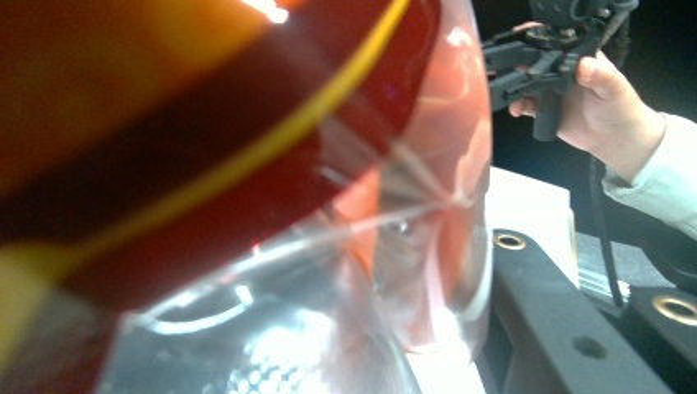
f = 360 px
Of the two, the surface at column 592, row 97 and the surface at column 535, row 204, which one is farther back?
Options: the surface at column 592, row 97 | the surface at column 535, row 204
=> the surface at column 535, row 204
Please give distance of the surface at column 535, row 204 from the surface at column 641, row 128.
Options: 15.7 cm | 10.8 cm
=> 15.7 cm
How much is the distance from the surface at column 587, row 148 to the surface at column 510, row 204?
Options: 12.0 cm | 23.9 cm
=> 12.0 cm
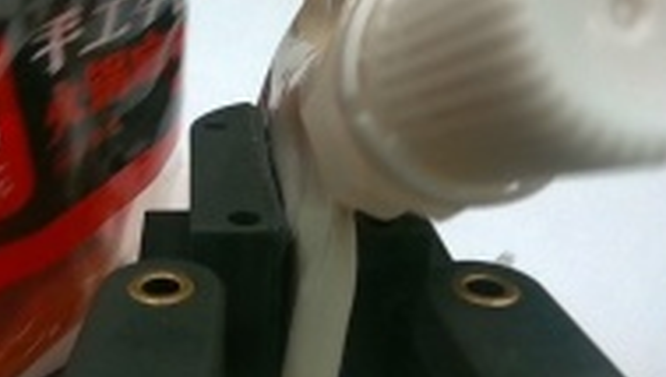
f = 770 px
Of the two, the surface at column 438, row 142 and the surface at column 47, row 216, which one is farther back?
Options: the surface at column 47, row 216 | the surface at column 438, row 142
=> the surface at column 47, row 216
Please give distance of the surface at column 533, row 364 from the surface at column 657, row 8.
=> 3.1 cm.
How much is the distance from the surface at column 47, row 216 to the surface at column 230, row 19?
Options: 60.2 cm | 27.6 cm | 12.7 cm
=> 27.6 cm
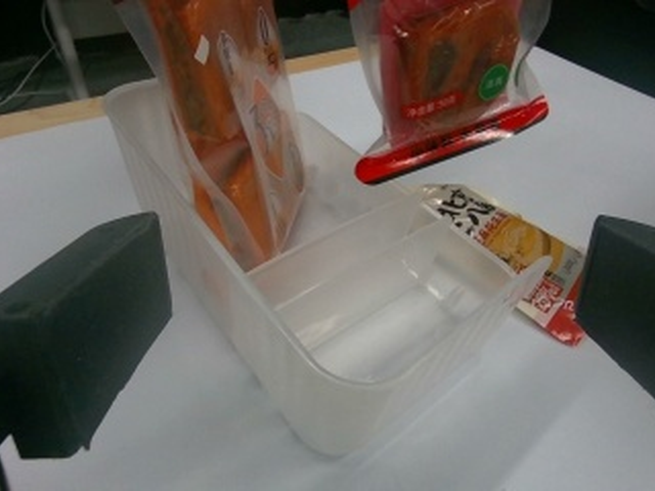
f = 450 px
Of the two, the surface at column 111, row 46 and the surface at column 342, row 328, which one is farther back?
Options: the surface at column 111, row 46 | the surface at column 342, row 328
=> the surface at column 111, row 46
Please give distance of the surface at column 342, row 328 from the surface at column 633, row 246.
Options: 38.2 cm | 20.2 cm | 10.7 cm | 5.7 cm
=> 20.2 cm
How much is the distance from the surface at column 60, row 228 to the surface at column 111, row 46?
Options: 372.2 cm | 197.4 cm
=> 197.4 cm
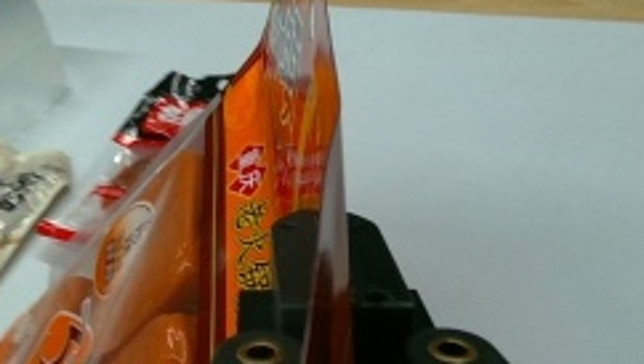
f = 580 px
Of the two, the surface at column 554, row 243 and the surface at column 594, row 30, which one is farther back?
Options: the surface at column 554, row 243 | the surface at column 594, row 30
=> the surface at column 594, row 30
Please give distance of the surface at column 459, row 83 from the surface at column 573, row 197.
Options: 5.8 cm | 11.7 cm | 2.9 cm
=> 11.7 cm
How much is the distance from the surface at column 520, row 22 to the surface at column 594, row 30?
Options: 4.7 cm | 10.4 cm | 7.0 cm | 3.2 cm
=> 4.7 cm
